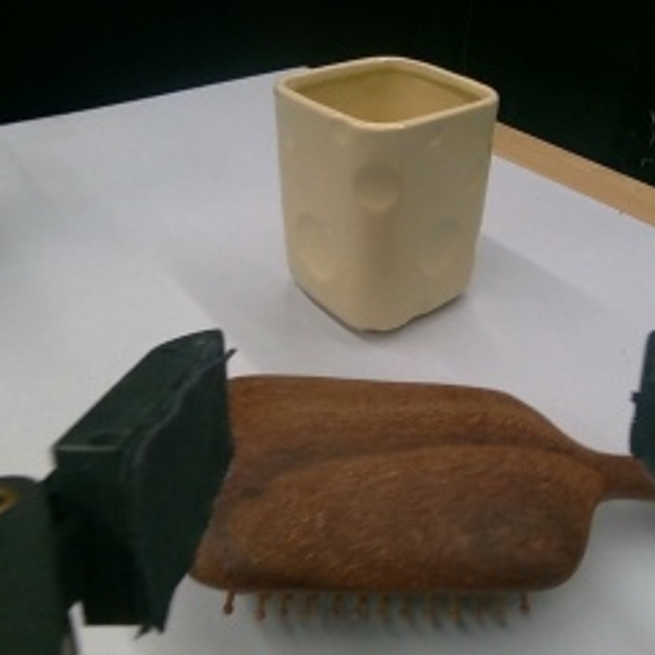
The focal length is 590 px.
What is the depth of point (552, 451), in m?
0.199
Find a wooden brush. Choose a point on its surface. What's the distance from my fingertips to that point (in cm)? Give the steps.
Where the fingertips would meet: at (427, 372), depth ≈ 11.2 cm
Wooden brush: at (413, 495), depth ≈ 17.7 cm
Ahead = object depth − fingertip depth = 17.7 − 11.2 = 6.5 cm
Right of the fingertips ≈ 0.1 cm
Down from the fingertips ≈ 4.1 cm
Total distance = √(ahead² + right² + down²) = √(6.5² + 0.1² + 4.1²) = 7.7 cm
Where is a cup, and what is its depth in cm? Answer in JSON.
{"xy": [367, 255], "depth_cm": 26.3}
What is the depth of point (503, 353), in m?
0.294
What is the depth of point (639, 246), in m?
0.375
